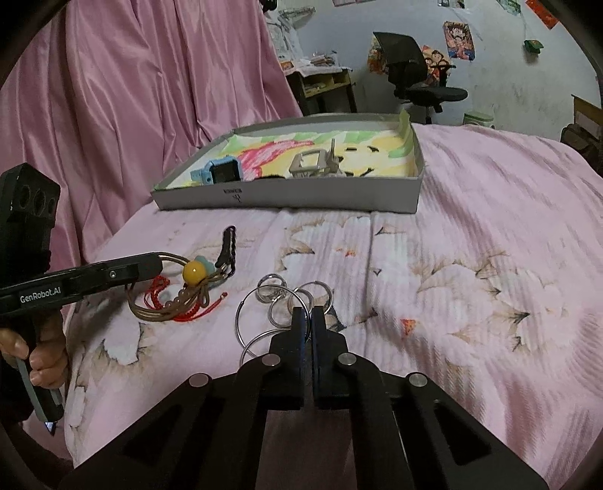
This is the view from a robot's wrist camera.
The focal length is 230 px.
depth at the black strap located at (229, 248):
18.3 cm
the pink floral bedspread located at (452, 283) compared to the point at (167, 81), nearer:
the pink floral bedspread located at (452, 283)
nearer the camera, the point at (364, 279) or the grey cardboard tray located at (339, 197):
the point at (364, 279)
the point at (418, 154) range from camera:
20.5 cm
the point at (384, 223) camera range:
17.3 cm
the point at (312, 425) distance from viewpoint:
8.1 cm
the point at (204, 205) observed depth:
25.6 cm
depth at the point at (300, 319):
10.6 cm
